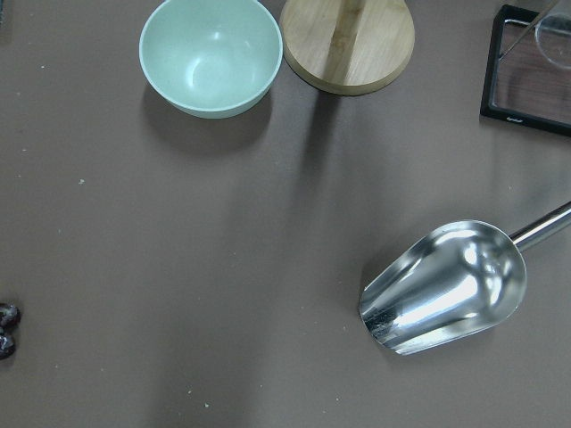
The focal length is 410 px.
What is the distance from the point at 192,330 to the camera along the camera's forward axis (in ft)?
1.260

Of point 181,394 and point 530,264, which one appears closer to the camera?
point 181,394

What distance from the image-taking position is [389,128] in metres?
0.438

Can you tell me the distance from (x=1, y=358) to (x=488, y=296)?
1.434 ft

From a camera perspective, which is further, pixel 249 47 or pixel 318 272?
pixel 249 47

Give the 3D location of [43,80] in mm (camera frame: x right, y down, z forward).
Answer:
(-258, -140, 436)

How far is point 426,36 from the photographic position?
1.527 ft

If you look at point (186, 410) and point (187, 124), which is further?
point (187, 124)

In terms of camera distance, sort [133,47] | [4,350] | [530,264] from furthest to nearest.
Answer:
[133,47]
[530,264]
[4,350]

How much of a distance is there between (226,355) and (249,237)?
11.2 centimetres

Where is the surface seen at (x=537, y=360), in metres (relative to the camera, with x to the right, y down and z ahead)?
(0.237, 0.140, 0.389)

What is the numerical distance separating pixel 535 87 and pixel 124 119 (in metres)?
0.442

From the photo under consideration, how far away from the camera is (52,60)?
441 millimetres

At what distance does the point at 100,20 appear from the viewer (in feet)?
1.492

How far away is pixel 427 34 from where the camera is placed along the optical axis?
46.6 cm

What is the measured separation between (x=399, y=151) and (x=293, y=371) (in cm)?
24.4

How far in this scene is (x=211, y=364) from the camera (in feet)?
1.240

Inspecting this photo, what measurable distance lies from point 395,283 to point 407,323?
3.8cm

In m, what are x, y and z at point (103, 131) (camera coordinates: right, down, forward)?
(-0.189, -0.084, 0.425)

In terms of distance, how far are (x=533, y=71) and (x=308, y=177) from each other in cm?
27.9

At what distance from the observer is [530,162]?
0.435 metres

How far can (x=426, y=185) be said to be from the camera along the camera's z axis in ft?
1.394

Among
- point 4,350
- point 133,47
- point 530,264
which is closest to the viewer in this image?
point 4,350
